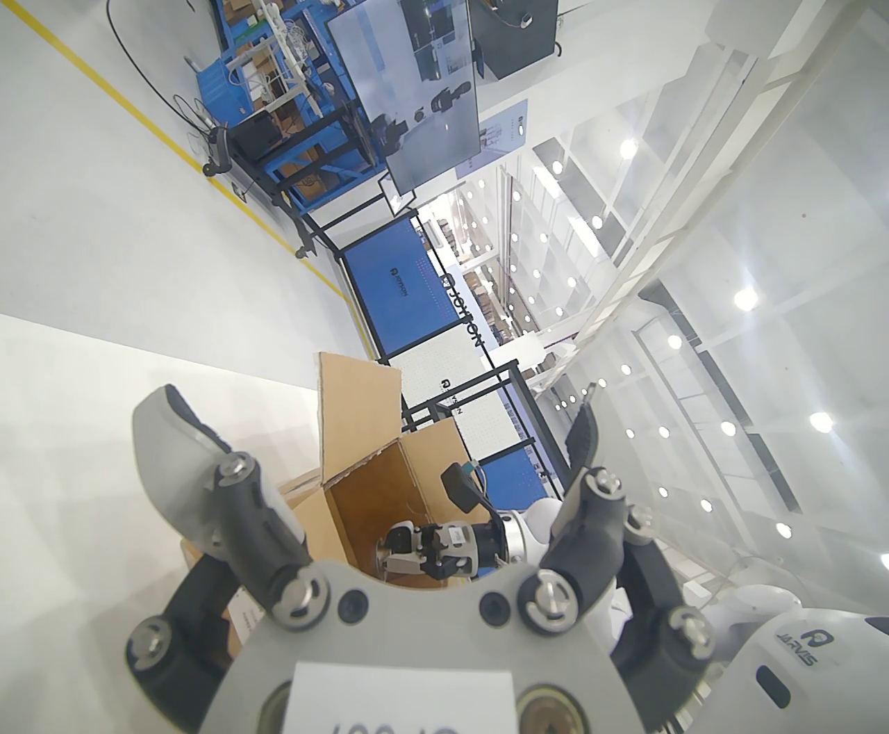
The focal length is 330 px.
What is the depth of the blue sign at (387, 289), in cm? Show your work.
Real span ≈ 86.5 cm
Endpoints: (362, 301), (433, 268)
Span in pixels = √((433 - 362)² + (301 - 268)²) = 78 px
Distance from the camera = focal length · real span / span in pixels = 330 · 86.5 / 78 = 366.0 cm
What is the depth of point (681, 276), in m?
4.613
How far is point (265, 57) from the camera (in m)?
2.445
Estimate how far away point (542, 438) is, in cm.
117.6
